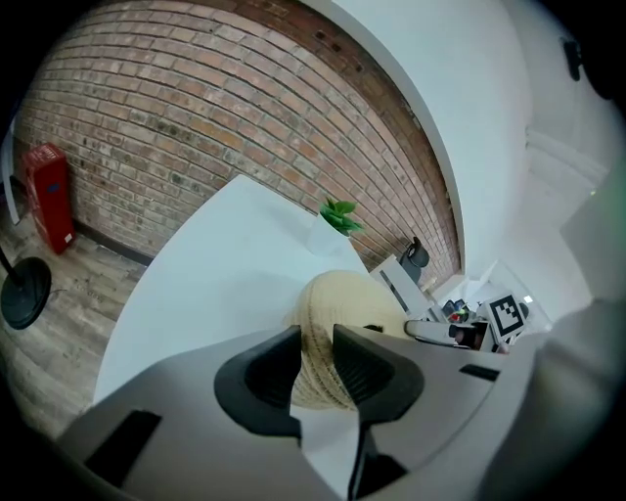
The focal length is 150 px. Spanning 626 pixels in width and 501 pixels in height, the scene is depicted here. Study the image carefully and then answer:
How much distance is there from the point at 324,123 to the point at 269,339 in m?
0.689

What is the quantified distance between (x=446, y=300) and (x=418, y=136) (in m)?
2.646

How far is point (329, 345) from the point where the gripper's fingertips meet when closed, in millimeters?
20

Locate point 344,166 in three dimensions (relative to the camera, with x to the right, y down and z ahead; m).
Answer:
(0.137, -0.390, 0.609)

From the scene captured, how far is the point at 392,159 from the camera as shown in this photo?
0.625 m

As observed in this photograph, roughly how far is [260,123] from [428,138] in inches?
30.86

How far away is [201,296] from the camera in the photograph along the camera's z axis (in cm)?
15.3

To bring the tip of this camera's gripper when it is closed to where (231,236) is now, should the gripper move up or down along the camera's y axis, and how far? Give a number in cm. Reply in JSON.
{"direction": "up", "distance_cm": 8.5}

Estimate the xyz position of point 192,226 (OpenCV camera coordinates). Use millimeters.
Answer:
(-212, -45, 212)

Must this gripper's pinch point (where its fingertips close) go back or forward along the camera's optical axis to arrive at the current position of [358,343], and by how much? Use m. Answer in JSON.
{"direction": "back", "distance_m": 0.035}

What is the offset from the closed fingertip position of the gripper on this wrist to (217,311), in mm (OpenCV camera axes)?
(-126, 19, 45)

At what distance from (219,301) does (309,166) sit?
23.80 inches

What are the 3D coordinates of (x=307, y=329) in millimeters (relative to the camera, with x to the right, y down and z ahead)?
(-5, 59, 107)

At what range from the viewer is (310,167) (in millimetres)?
582

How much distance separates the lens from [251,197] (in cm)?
43.2

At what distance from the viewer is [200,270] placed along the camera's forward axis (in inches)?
6.86

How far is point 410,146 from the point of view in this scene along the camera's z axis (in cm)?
58.5

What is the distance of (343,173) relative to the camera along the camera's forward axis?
0.630 meters

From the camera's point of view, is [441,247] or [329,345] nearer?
[329,345]

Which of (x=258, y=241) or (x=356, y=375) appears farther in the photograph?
(x=258, y=241)

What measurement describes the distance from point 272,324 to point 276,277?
91mm

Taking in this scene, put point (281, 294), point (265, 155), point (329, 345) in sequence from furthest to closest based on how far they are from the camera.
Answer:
point (265, 155) > point (281, 294) > point (329, 345)

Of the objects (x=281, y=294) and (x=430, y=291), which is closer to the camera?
(x=281, y=294)

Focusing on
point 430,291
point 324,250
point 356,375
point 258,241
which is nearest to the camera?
point 356,375

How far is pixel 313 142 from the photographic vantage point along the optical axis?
516mm

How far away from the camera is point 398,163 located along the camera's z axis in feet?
2.109

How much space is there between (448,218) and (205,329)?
5.287 ft
